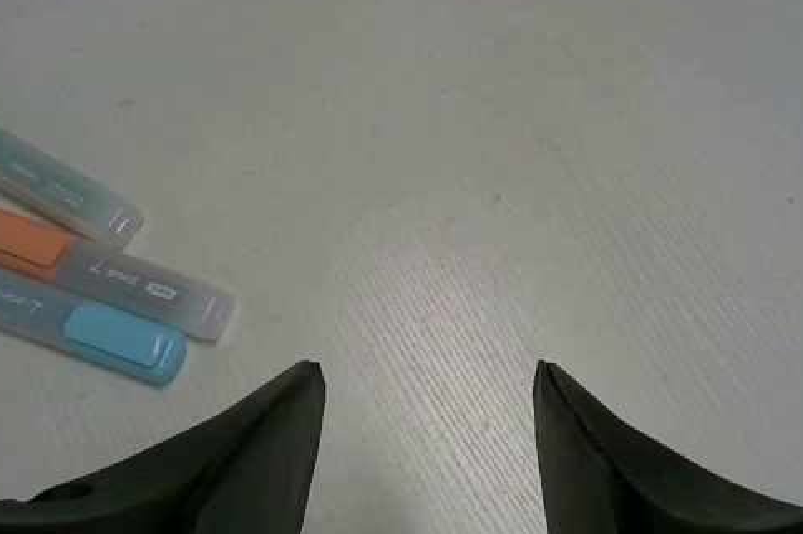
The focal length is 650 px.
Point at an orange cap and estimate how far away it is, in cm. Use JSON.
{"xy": [25, 246], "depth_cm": 27.3}
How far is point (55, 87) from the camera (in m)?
0.314
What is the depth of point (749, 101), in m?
0.360
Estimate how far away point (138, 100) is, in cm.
31.7
